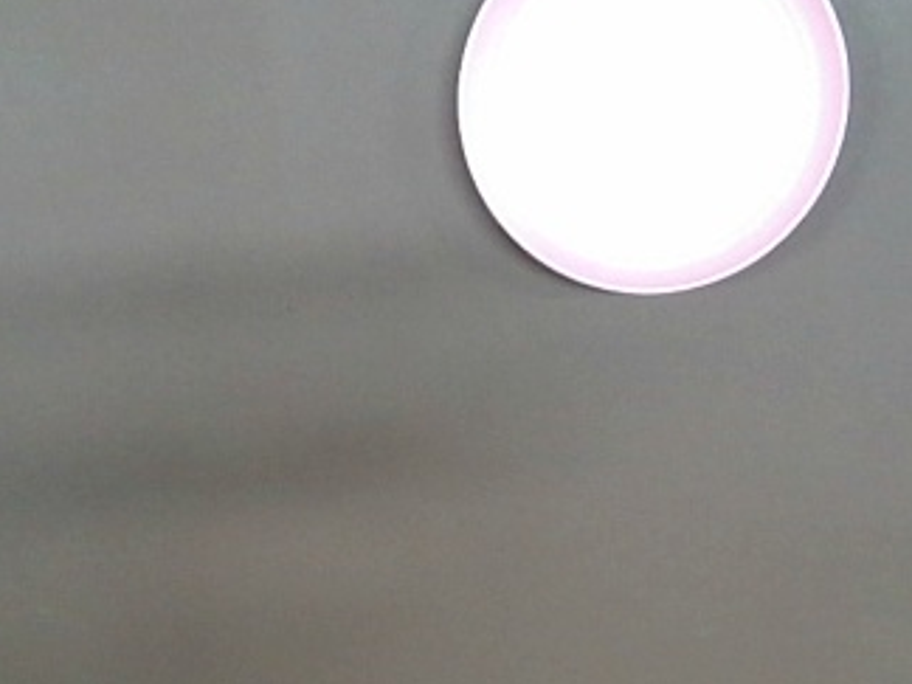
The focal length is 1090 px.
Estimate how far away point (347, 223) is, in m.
0.596
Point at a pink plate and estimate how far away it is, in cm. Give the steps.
Location: (657, 60)
Endpoints: (460, 95), (845, 95)
Size in pixels = 845 - 460 = 385 px
Real size ≈ 19.5 cm
Depth = focal length × real size / size in pixels = 1090 × 19.5 / 385 = 55.2 cm
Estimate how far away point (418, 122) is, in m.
0.581
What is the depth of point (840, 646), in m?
0.633
